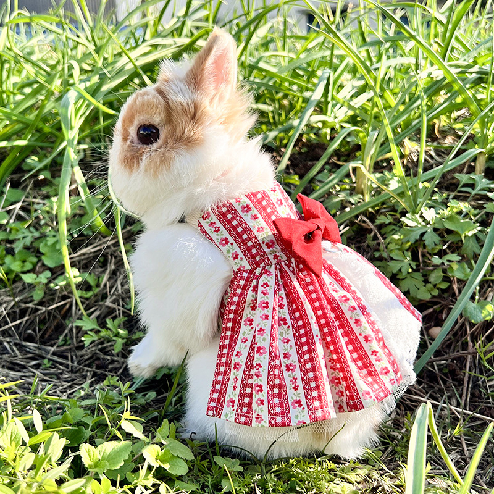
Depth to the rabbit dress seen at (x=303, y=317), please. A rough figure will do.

about 16 inches

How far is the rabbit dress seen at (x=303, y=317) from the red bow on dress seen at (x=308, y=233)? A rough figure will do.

about 2 inches

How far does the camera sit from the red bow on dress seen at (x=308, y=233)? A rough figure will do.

about 16 inches

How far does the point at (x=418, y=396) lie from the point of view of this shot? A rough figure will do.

about 19 inches

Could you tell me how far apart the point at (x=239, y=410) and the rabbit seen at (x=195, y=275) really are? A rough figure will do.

about 3 inches

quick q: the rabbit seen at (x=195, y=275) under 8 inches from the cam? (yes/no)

no

